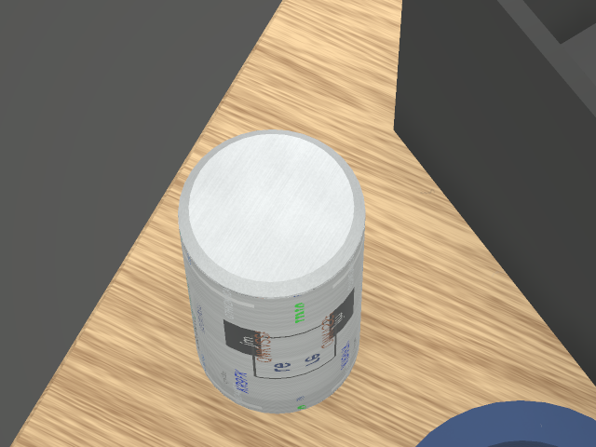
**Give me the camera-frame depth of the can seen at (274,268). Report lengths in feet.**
2.2 feet from the camera.

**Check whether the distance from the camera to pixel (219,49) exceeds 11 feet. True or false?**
False

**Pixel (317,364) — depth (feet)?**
Close to 2.5 feet.

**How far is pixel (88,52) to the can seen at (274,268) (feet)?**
3.6 feet

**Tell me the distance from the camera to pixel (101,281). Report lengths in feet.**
Its depth is about 5.4 feet.

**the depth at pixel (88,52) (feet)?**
Depth: 5.7 feet.

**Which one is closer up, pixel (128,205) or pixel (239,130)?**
It's pixel (239,130).

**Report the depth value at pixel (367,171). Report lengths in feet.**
2.7 feet from the camera.

